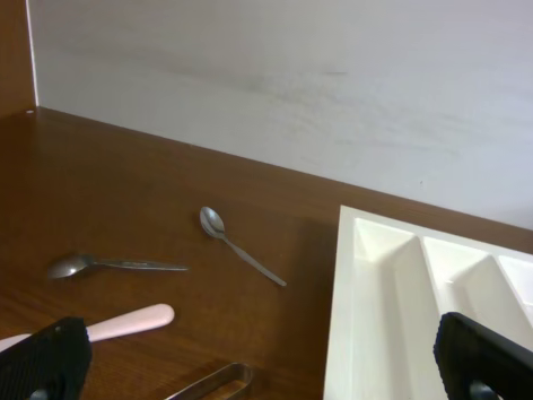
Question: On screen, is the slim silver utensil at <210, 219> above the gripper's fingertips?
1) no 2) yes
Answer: 2

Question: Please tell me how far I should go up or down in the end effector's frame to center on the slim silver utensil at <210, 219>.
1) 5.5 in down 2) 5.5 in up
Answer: 1

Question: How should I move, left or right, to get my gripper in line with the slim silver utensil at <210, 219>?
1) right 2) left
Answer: 2

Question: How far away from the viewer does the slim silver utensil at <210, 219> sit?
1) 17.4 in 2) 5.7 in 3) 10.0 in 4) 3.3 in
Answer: 1

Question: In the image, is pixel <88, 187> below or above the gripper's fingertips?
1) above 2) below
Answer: 1

